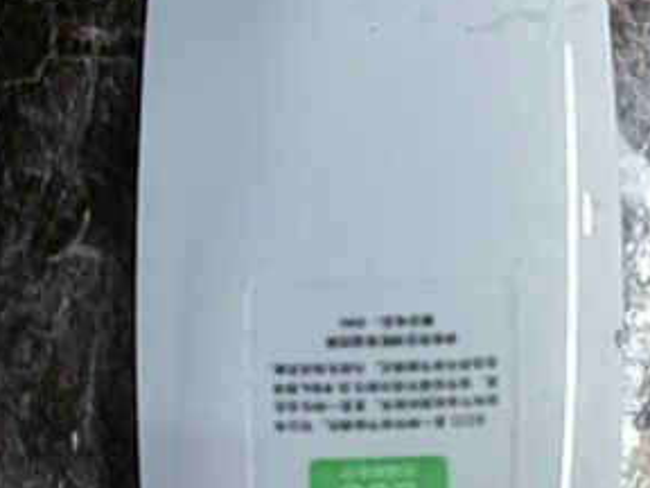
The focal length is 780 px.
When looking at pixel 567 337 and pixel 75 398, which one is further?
pixel 75 398

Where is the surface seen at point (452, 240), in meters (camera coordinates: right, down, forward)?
(0.014, 0.000, 0.082)

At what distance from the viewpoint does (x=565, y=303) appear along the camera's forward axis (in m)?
0.081

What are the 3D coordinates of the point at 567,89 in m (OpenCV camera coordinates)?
(0.027, -0.017, 0.083)

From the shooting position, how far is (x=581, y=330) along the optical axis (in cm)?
8.1

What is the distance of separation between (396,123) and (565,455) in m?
0.041

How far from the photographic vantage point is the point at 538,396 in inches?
3.19

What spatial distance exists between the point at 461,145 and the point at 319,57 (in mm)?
18

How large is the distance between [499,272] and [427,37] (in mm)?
27

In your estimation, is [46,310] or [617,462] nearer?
[617,462]

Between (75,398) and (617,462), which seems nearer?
(617,462)

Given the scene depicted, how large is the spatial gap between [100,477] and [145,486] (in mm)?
23

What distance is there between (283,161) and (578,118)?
0.033 meters

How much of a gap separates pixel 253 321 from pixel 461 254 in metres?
0.023

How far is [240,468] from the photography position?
0.082m

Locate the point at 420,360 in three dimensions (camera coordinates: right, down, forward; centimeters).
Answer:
(1.0, 1.2, 8.1)

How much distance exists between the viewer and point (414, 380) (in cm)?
8.1

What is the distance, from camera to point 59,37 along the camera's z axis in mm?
102

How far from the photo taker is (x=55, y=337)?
0.102 meters

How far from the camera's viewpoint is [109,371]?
0.334 feet

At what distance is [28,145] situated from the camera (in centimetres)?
10.2
